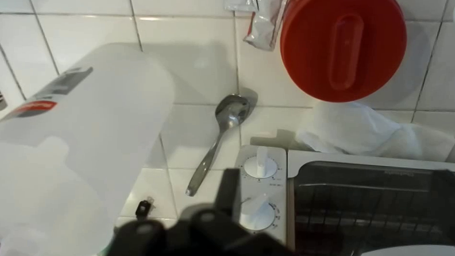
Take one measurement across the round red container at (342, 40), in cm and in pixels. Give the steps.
Actual span ≈ 11.8 cm
Edge pixels: (282, 26), (405, 49)
Apparent span = √((405 - 282)² + (49 - 26)²) = 125 px
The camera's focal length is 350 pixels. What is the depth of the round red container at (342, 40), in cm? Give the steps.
Depth = focal length · actual span / apparent span = 350 · 11.8 / 125 = 33.0 cm
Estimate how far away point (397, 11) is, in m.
0.314
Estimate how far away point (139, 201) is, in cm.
56.9
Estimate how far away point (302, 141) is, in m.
0.470
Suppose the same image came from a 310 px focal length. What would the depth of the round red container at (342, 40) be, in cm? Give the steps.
Depth = focal length · actual span / apparent span = 310 · 11.8 / 125 = 29.3 cm
